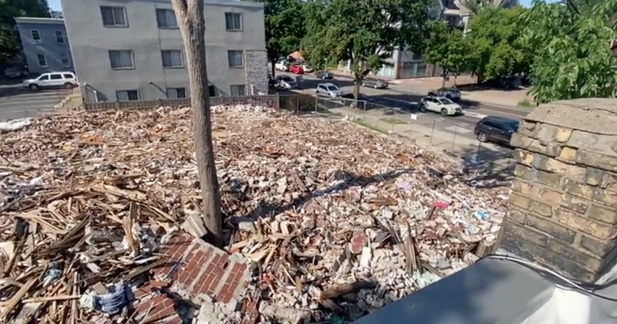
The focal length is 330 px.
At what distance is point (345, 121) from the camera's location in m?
20.2

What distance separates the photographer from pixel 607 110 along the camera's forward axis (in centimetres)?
180

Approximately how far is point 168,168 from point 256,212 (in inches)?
119

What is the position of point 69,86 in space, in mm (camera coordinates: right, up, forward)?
(-22686, 7177, 31594)

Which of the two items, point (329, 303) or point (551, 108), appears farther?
point (329, 303)

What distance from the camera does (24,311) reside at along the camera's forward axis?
4378 mm

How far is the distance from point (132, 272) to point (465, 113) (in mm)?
25749

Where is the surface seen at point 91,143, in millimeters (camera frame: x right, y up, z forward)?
(-6893, 586, 10599)

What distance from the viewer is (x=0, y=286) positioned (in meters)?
4.58

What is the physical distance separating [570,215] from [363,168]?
789cm

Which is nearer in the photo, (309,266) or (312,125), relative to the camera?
(309,266)

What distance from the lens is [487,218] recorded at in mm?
7529

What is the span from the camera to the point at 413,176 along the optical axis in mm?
9575

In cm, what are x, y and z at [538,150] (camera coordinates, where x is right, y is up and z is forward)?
(148, 7, 205)

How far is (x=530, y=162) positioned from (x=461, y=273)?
35.3 inches

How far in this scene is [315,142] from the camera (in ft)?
40.9

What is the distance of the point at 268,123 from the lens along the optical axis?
1532 centimetres

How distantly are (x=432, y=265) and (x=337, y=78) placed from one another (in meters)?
43.9

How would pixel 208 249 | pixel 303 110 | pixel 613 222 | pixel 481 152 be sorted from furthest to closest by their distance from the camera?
pixel 303 110 > pixel 481 152 > pixel 208 249 > pixel 613 222

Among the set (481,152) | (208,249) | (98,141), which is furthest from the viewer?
(481,152)

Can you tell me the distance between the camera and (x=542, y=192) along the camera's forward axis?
2.10m

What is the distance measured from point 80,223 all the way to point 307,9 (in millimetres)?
24068
